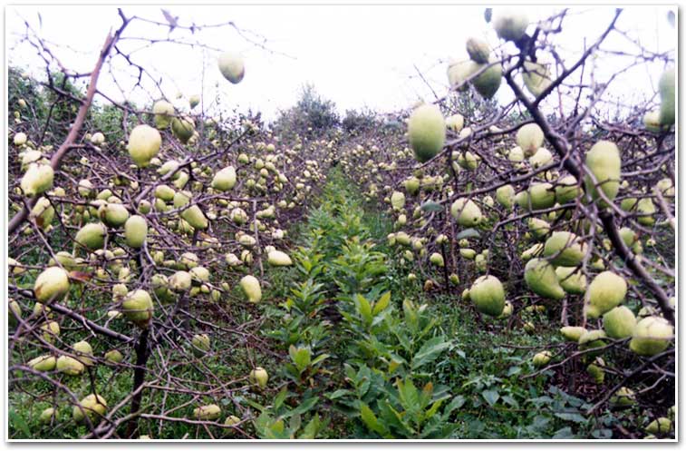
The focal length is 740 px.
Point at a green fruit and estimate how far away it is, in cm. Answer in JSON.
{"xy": [603, 170], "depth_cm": 124.6}
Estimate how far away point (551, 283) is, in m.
1.378
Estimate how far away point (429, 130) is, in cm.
129.3
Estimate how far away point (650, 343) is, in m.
1.304
